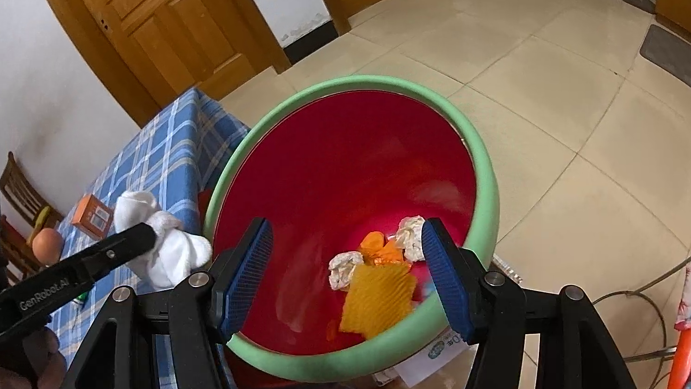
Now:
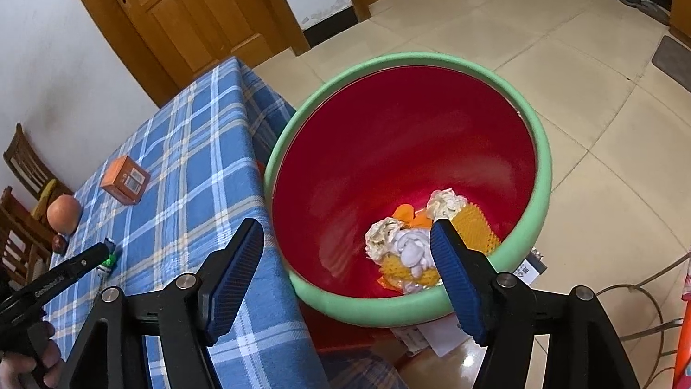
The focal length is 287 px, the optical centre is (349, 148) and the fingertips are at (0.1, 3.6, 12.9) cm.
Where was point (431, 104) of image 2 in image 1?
[380, 129]
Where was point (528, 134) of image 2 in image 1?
[470, 158]
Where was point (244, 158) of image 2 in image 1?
[183, 199]
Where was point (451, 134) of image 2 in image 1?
[410, 157]
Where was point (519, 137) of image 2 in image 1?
[464, 165]
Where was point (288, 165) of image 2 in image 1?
[231, 203]
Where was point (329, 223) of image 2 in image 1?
[288, 262]
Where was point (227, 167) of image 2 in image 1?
[169, 209]
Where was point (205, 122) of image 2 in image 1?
[159, 160]
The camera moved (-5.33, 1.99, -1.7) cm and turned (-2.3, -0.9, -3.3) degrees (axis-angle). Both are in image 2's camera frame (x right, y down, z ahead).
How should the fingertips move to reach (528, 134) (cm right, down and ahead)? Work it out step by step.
Same point in image 1: (470, 158)
Lens distortion: too large to triangulate
Estimated depth: about 18.3 cm
Right of the camera: about 13.2 cm
Down from the camera: about -1.0 cm
From the fingertips = (right, down, depth) - fingertips = (13.2, -1.0, 18.3) - (0.1, 3.6, 12.9) = (13.1, -4.6, 5.4) cm
Between the fingers? no
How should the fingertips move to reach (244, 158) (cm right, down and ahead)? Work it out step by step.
Same point in image 1: (183, 199)
Lens distortion: too large to triangulate
Estimated depth: about 24.4 cm
Right of the camera: about -9.4 cm
Down from the camera: about 0.9 cm
From the fingertips = (right, down, depth) - fingertips = (-9.4, 0.9, 24.4) - (0.1, 3.6, 12.9) = (-9.5, -2.7, 11.5) cm
Between the fingers? no
